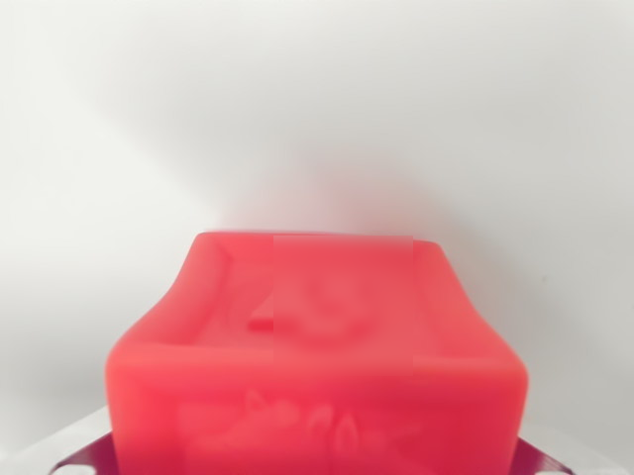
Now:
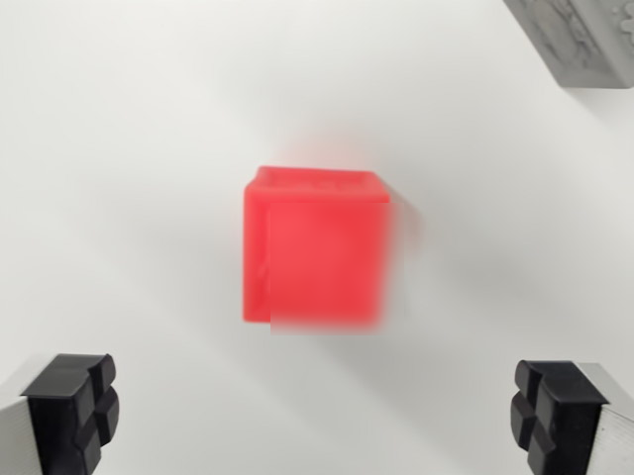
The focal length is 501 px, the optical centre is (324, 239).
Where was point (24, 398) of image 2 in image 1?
on the gripper
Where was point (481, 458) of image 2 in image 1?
out of view
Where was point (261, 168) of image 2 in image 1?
[203, 237]
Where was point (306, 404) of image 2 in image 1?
out of view
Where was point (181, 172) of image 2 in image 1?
[41, 247]
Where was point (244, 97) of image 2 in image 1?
[161, 93]
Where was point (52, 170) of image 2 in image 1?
out of view
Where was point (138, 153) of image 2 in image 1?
out of view
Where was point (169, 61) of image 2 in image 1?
out of view
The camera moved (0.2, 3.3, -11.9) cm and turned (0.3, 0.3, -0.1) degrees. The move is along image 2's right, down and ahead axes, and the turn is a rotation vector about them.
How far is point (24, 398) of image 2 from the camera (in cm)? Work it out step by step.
Match in image 1: it moves with the camera, so can't triangulate
Estimated depth ~ 8.8 cm
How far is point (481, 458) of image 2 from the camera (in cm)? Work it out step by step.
Match in image 1: out of view, so can't triangulate
Estimated depth ~ 27.7 cm
